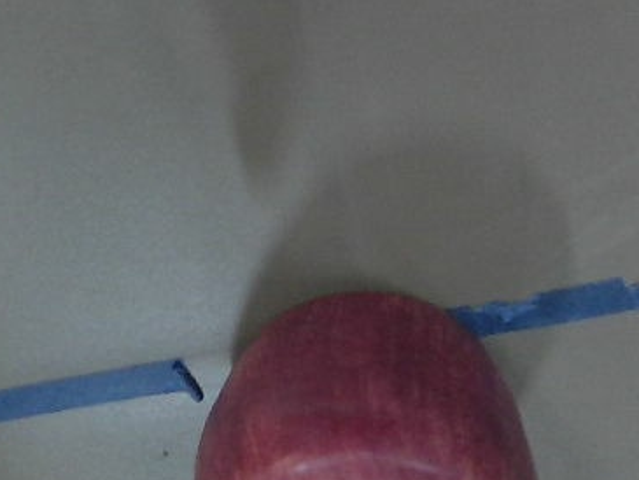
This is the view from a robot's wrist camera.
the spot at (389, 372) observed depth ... 16 cm
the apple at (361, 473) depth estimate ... 15 cm
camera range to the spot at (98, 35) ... 17 cm
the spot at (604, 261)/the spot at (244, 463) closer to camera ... the spot at (244, 463)
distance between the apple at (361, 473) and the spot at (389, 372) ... 2 cm
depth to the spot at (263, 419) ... 16 cm
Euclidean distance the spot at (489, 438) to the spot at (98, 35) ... 11 cm
